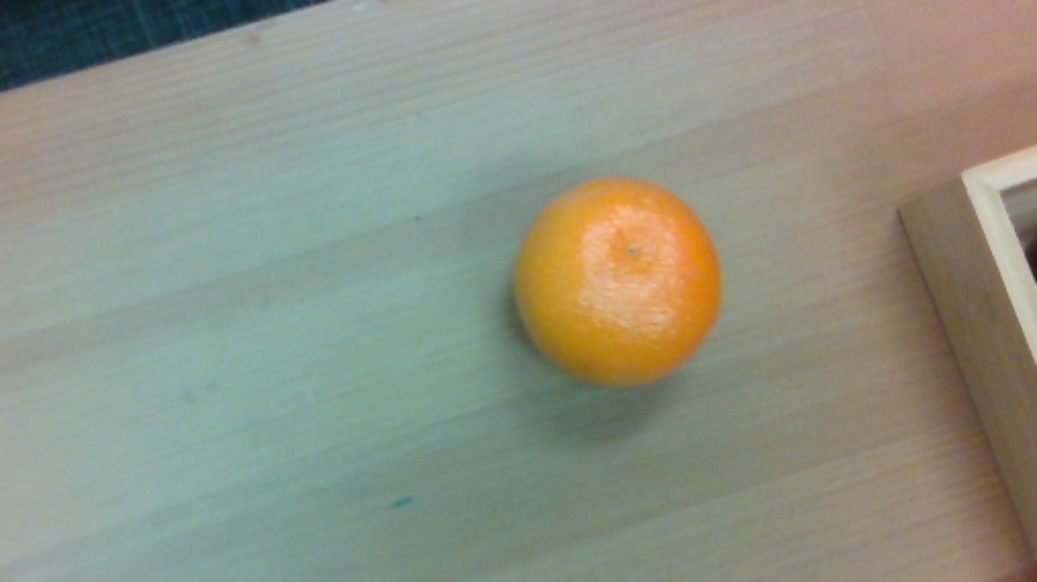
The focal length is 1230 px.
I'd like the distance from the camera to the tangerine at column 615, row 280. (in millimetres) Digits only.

302

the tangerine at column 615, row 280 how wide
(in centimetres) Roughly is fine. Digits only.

5

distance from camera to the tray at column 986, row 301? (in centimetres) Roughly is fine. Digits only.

32

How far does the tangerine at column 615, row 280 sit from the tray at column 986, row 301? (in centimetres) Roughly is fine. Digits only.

10

